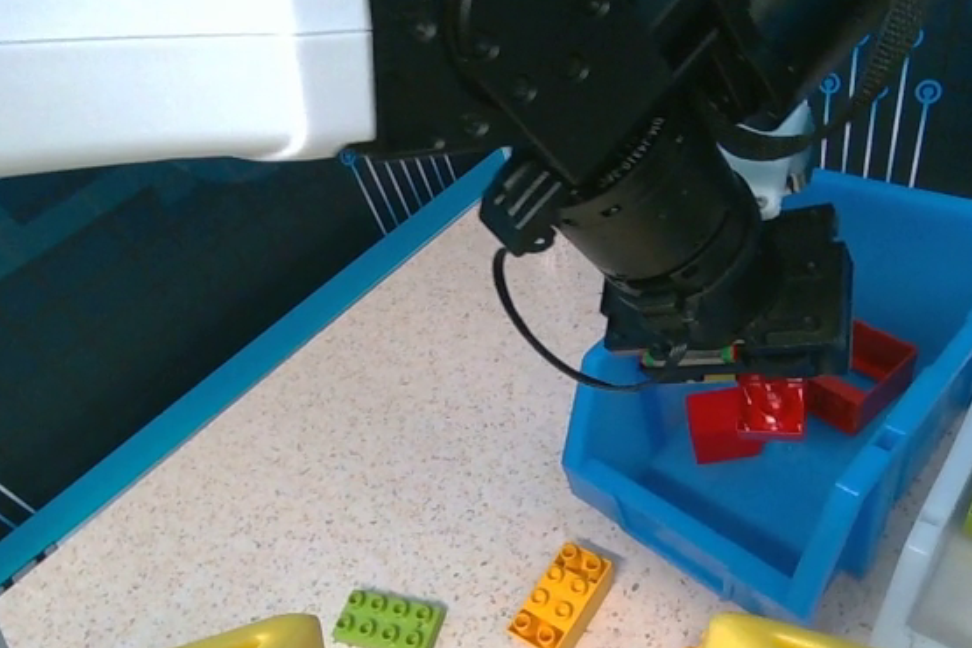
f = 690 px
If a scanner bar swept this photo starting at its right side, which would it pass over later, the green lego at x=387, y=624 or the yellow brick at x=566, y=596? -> the green lego
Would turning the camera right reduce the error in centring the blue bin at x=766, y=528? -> yes
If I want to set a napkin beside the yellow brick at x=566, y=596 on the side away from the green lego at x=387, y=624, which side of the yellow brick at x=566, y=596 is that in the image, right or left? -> right
